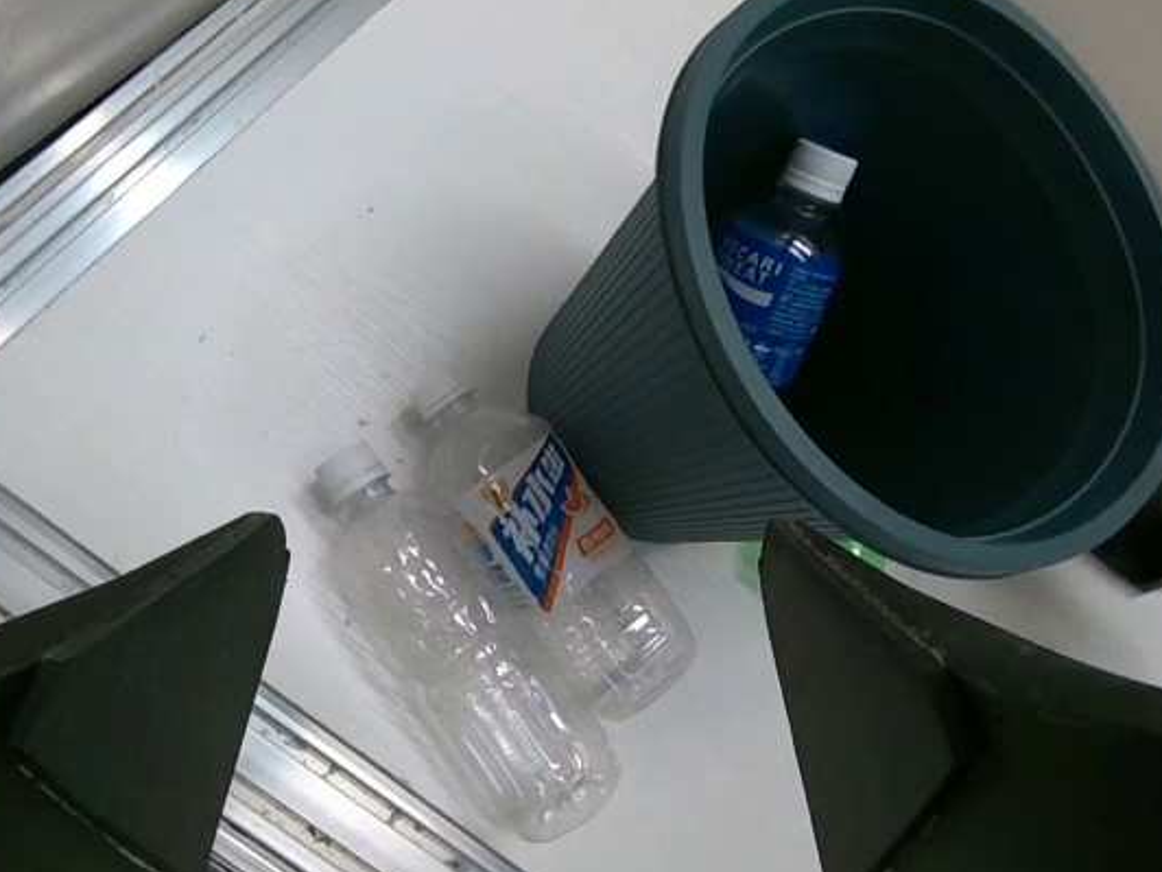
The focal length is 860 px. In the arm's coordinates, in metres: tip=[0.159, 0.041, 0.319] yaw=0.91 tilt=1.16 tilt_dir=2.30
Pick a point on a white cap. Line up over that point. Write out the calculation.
White cap: at (815, 169)
Going straight down, the gripper lands at: (308, 611)
Offset right in the image ≈ 0.191 m
Offset up in the image ≈ 0.194 m
Image right, in the arm's axes = (cos(yaw), sin(yaw)) = (cos(0.91), sin(0.91)) = (0.614, 0.790)
Image up, in the arm's axes = (-sin(yaw), cos(yaw)) = (-0.790, 0.614)
Move = offset right × image right + offset up × image up = 0.191 × (0.614, 0.790) + 0.194 × (-0.790, 0.614) = (-0.036, 0.270) m
New position = tip + move = (0.159, 0.041) + (-0.036, 0.270) = (0.123, 0.311) m
Distance to move = √((-0.036)² + 0.270²) = 0.272 m
Lined up already (within 0.02 m)? 0.272 ≥ 0.02, so no
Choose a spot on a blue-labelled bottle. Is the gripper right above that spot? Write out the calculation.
Blue-labelled bottle: at (776, 254)
Going straight down, the gripper lands at: (308, 611)
Offset right in the image ≈ 0.180 m
Offset up in the image ≈ 0.159 m
Image right, in the arm's axes = (cos(yaw), sin(yaw)) = (cos(0.91), sin(0.91)) = (0.614, 0.790)
Image up, in the arm's axes = (-sin(yaw), cos(yaw)) = (-0.790, 0.614)
Move = offset right × image right + offset up × image up = 0.180 × (0.614, 0.790) + 0.159 × (-0.790, 0.614) = (-0.015, 0.240) m
New position = tip + move = (0.159, 0.041) + (-0.015, 0.240) = (0.144, 0.281) m
Distance to move = √((-0.015)² + 0.240²) = 0.240 m
Lined up (within 0.02 m)? 0.240 ≥ 0.02, so no
